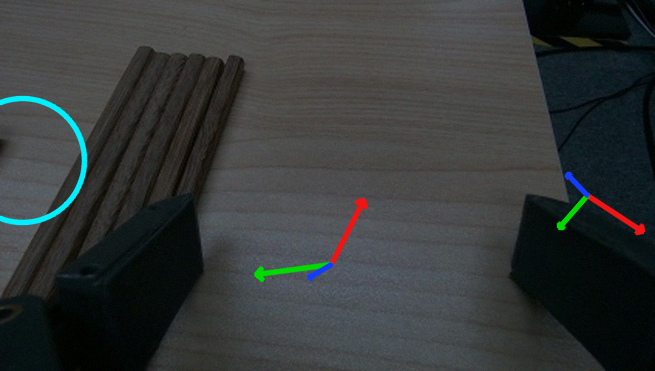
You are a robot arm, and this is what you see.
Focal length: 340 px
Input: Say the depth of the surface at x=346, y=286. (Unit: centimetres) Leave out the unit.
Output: 9.5
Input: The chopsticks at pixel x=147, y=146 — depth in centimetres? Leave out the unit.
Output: 10.9
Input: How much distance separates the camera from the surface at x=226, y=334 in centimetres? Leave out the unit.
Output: 8.9
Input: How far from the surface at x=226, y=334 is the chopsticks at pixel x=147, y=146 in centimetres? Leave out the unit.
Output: 6.5
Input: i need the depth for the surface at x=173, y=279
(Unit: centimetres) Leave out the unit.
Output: 7.2
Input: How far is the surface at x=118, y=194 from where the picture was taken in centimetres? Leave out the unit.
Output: 10.1
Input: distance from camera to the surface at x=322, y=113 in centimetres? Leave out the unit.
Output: 12.3
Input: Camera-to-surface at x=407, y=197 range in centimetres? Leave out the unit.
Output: 10.7
